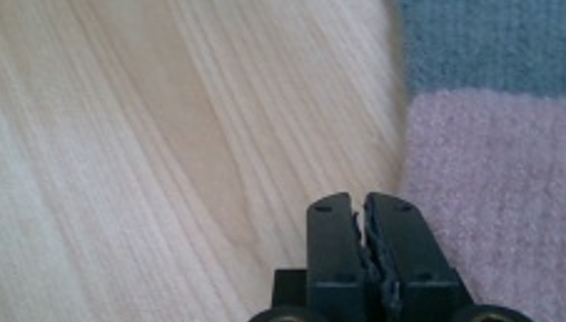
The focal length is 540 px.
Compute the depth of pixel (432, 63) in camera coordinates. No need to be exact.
5 inches

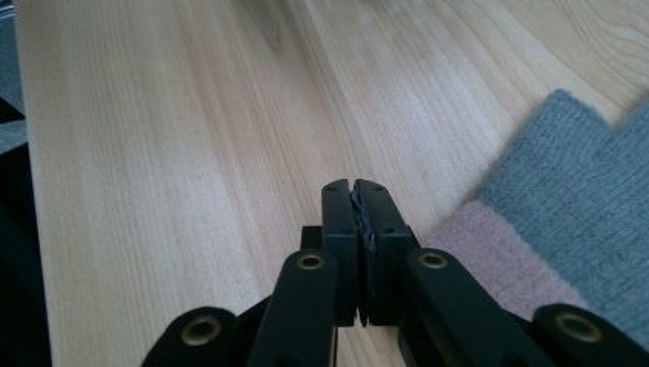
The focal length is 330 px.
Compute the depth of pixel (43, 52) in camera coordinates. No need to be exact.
7 inches

